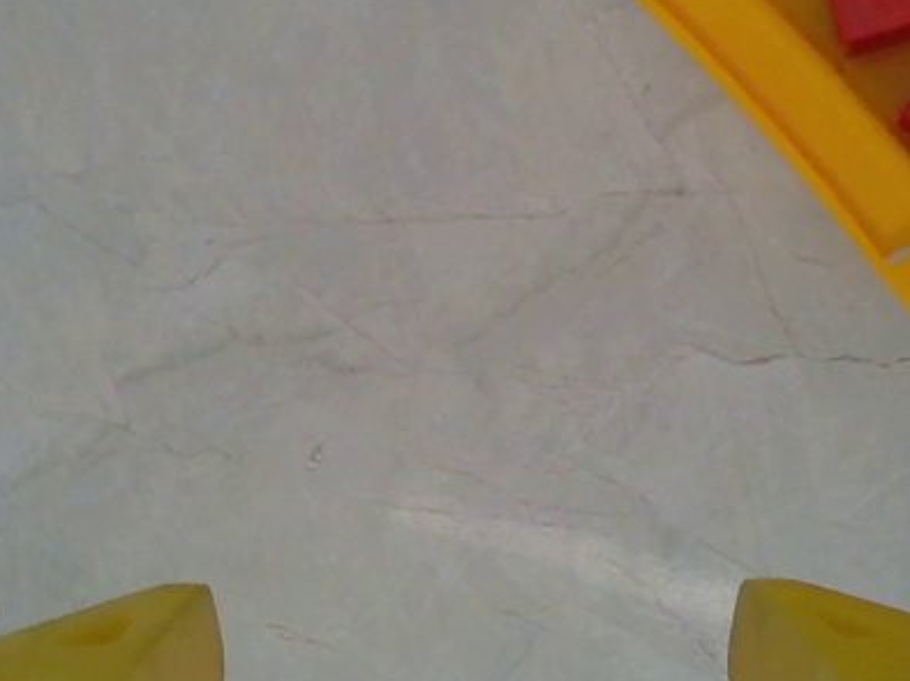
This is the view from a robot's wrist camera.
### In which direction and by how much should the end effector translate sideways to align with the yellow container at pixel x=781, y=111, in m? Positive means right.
0.07

